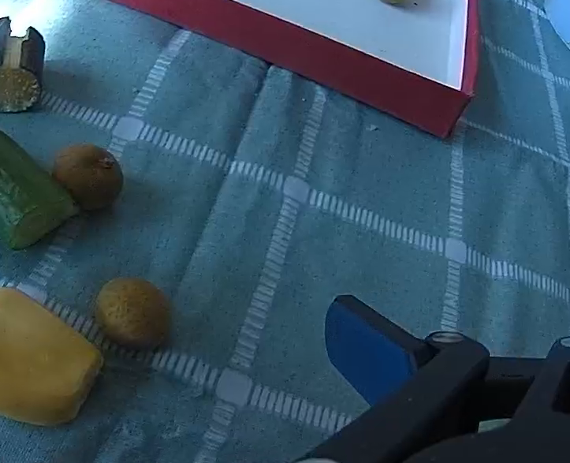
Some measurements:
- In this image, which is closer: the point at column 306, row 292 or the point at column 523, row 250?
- the point at column 306, row 292
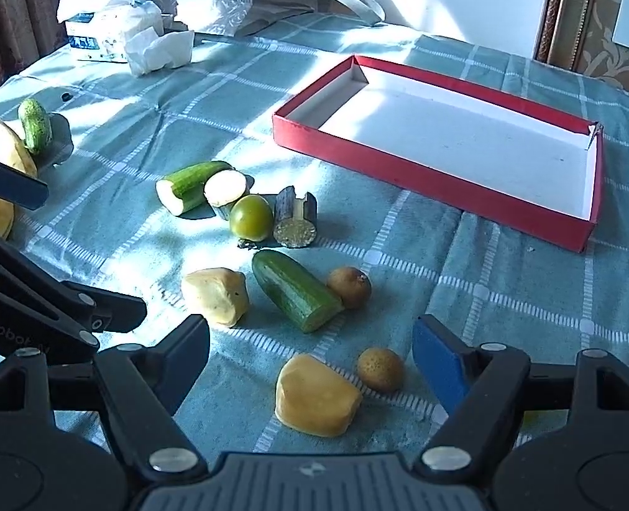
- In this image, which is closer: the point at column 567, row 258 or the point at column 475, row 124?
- the point at column 567, row 258
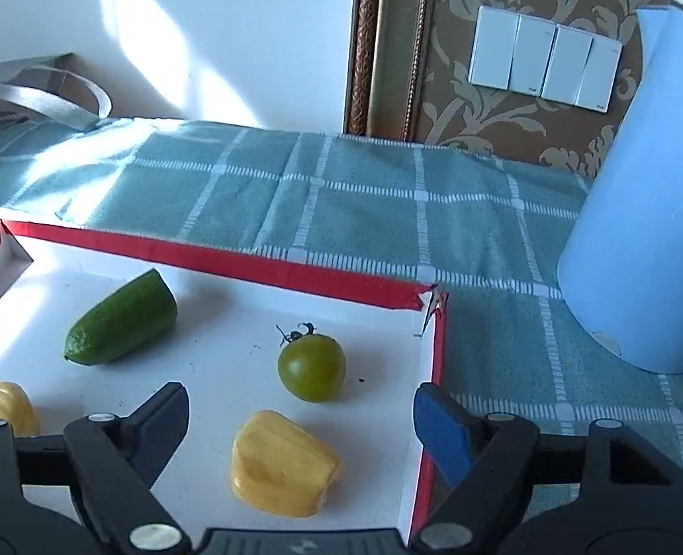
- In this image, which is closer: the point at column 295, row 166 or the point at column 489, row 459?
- the point at column 489, row 459
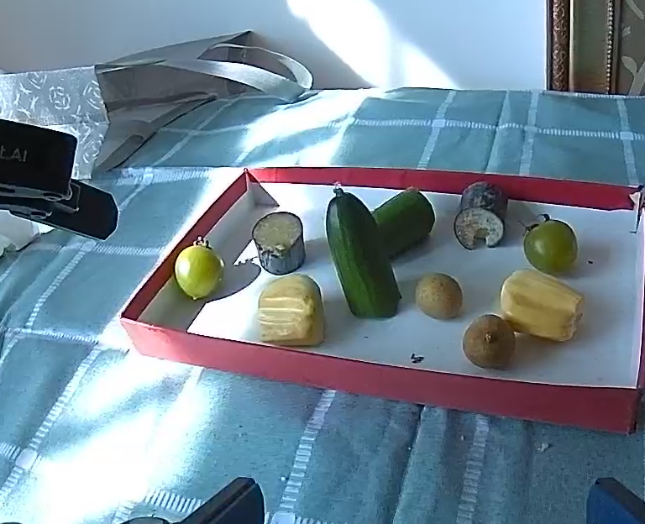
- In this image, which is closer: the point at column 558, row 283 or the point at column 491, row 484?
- the point at column 491, row 484
